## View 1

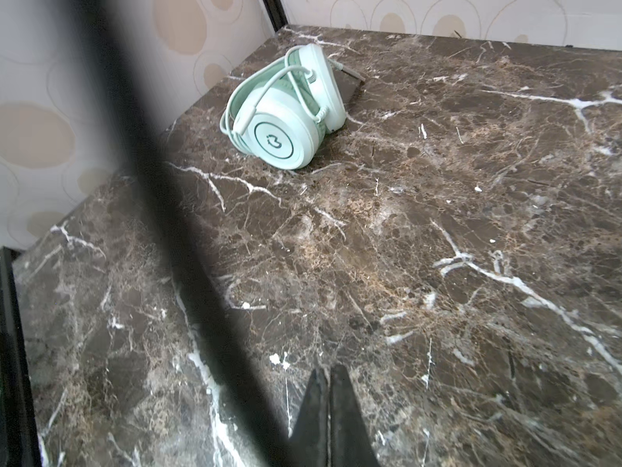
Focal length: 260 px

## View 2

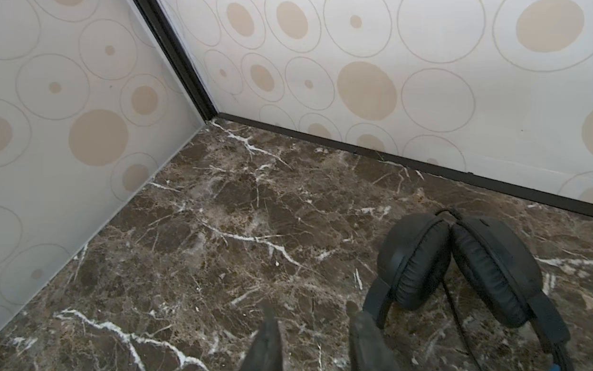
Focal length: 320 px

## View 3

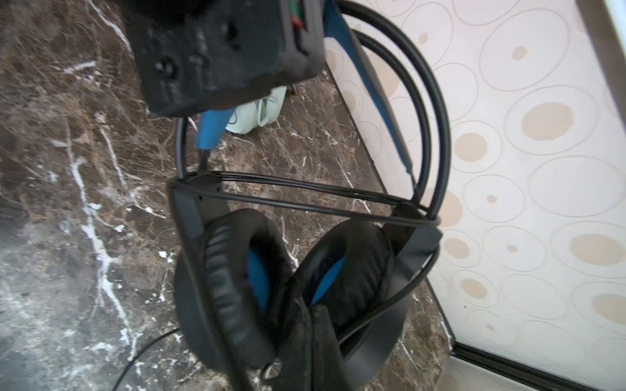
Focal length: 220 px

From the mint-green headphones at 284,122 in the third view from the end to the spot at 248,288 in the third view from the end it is 17 cm.
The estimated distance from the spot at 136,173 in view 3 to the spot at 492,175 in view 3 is 63 cm.
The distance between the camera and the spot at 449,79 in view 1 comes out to 35 cm.
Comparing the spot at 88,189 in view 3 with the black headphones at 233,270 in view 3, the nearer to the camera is the black headphones at 233,270 in view 3.
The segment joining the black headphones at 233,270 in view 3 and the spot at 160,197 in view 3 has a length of 28 cm.
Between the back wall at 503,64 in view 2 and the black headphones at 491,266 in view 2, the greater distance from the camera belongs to the back wall.
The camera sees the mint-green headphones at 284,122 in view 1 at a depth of 29 cm.
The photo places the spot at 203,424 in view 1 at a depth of 24 cm.
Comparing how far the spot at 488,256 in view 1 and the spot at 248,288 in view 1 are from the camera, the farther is the spot at 248,288 in view 1.
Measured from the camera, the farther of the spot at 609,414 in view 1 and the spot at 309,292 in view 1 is the spot at 309,292 in view 1.
